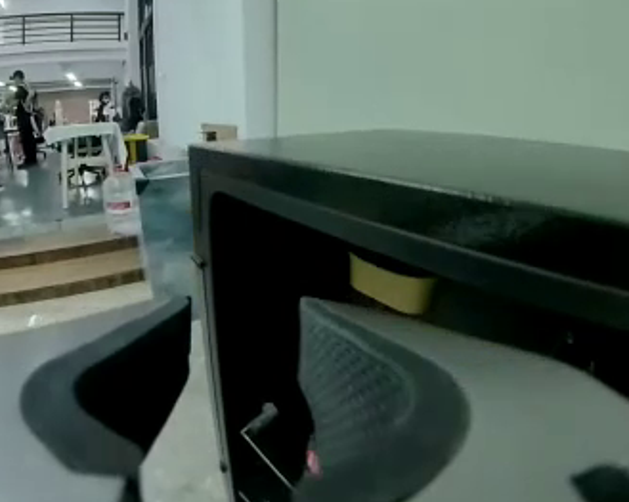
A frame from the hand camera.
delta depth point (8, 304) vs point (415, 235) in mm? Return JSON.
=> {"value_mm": 1167}
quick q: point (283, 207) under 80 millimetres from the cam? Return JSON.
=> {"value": false}
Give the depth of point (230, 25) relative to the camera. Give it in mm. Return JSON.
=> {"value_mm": 1130}
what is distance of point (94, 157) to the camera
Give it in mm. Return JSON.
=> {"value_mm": 2074}
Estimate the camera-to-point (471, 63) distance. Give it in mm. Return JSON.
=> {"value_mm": 675}
